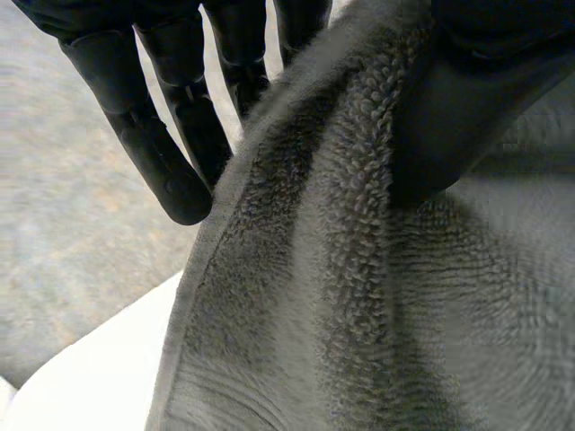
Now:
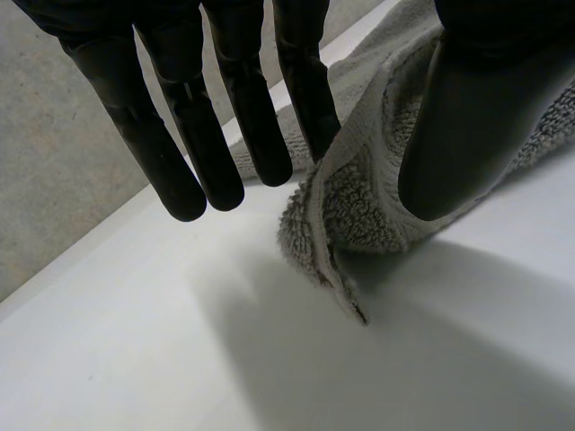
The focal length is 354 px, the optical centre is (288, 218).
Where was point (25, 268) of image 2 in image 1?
[73, 329]
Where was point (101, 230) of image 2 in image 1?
[157, 300]
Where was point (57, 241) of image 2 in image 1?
[108, 304]
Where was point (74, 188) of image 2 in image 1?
[134, 250]
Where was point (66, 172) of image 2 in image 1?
[129, 233]
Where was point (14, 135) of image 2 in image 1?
[85, 193]
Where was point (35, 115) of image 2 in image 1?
[108, 174]
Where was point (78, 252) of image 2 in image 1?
[132, 326]
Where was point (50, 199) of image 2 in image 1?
[109, 260]
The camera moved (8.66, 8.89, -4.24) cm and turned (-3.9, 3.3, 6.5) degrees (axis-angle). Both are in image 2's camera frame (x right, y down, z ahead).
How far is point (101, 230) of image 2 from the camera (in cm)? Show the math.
In image 1: (157, 300)
Lens distortion: small
Corrected for the turn = (157, 300) rotated by (3.9, -3.3, -6.5) degrees = (144, 292)
Parallax in y = 292 - 230 = 62 px
Pixels from centre = 292 - 218 = 74 px
Depth = (focal length × move down - pixels from centre × move ahead) / parallax = (354 × 8.89 - 74 × (-4.24)) / 62 = (3147.06 - (-313.76)) / 62 = 3460.82 / 62 = 55.8 cm
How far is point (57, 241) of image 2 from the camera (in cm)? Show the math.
In image 1: (108, 304)
Lens distortion: small
Corrected for the turn = (108, 304) rotated by (3.9, -3.3, -6.5) degrees = (95, 302)
Parallax in y = 302 - 241 = 61 px
Pixels from centre = 302 - 218 = 84 px
Depth = (focal length × move down - pixels from centre × move ahead) / parallax = (354 × 8.89 - 84 × (-4.24)) / 61 = (3147.06 - (-356.16)) / 61 = 3503.22 / 61 = 57.4 cm
